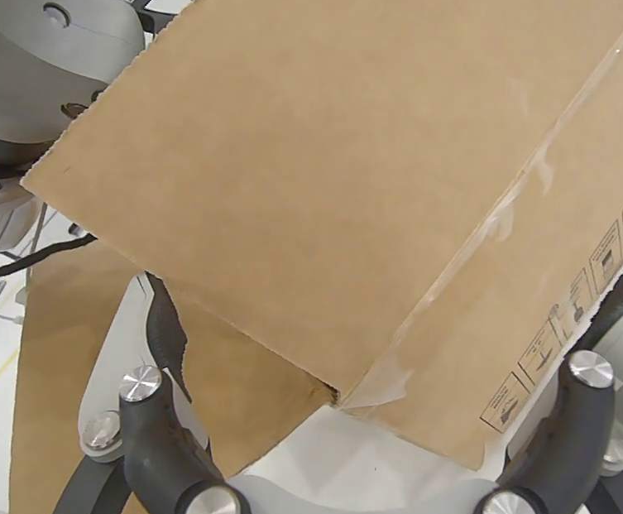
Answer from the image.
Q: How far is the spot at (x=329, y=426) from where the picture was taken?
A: Roughly 34.7 cm
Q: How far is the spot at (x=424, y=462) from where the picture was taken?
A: Roughly 28.8 cm
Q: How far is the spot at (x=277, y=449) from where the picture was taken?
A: Roughly 36.4 cm
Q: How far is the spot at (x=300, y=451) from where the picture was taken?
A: Roughly 34.9 cm
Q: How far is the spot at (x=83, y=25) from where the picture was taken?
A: Roughly 14.7 cm
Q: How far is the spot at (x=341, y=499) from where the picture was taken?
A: Roughly 31.0 cm
